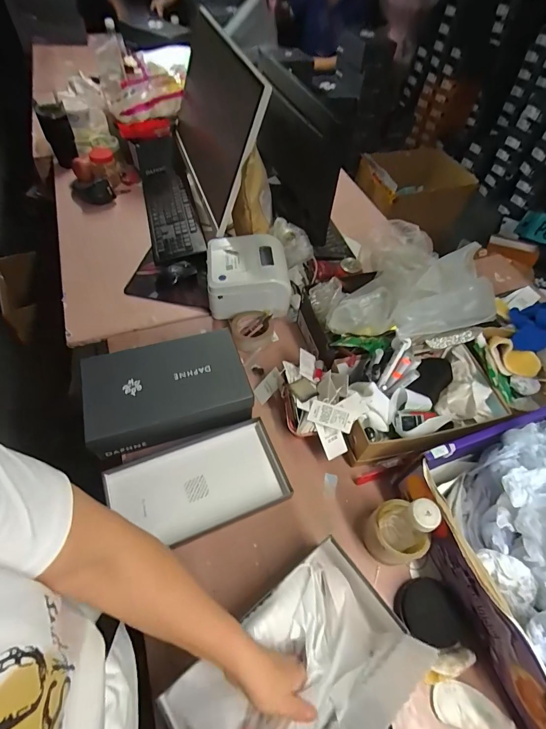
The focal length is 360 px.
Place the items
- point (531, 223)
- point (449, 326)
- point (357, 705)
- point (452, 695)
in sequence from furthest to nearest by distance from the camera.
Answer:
point (531, 223), point (449, 326), point (452, 695), point (357, 705)

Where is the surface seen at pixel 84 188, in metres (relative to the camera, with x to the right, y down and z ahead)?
(-0.583, -0.542, 1.100)

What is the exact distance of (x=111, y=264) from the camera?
41.21 inches

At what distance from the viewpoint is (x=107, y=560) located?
0.33m

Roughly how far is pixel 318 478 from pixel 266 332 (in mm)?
345

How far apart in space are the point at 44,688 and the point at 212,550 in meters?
0.40

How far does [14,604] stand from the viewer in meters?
0.22

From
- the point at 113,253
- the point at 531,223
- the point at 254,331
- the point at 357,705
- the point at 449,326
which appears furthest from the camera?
the point at 531,223

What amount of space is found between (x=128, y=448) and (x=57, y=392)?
1685 millimetres

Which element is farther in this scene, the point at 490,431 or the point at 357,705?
the point at 490,431

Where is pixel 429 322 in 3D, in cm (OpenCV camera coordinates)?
(30.1, -8.1, 68.3)

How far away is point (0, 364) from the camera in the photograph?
191.0 cm

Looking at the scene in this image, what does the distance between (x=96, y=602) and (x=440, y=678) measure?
0.49 metres

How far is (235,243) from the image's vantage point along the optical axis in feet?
2.88

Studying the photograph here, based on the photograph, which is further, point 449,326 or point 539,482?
point 449,326

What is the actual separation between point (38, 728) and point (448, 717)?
545 mm

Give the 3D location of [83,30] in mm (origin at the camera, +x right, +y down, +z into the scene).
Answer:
(-798, -1404, 1501)

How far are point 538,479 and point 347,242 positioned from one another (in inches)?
32.89

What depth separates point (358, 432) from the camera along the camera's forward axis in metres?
0.67

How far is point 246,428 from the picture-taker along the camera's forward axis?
2.341 ft

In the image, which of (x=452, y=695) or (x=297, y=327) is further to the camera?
(x=297, y=327)

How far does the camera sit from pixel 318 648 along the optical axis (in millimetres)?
479

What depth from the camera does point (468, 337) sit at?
0.73 meters
